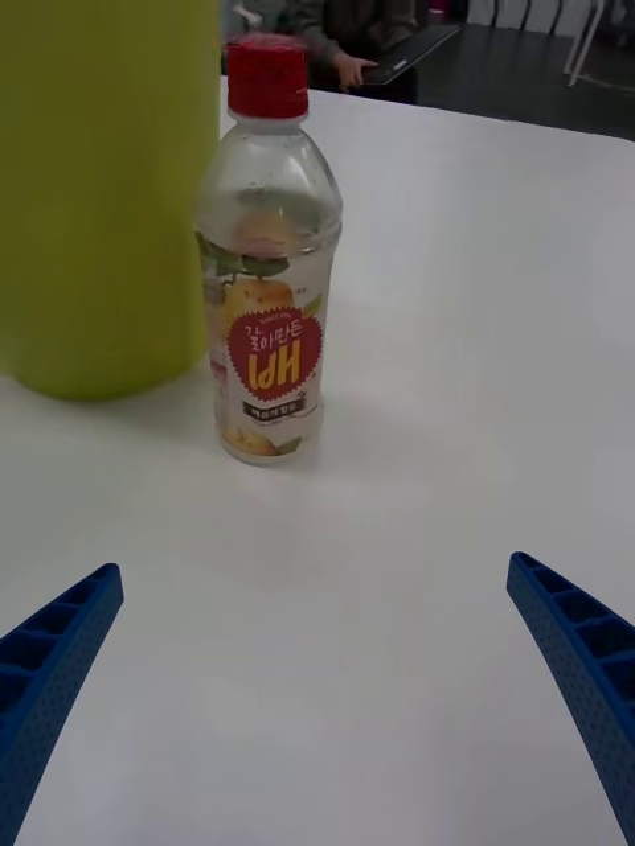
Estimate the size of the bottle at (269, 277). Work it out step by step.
True span ≈ 20.6 cm
Opposite edges: (269, 35), (269, 464)
Apparent span = 464 - 35 = 429 px
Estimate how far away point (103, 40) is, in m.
0.21
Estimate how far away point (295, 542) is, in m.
0.28
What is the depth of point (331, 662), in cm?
23.6
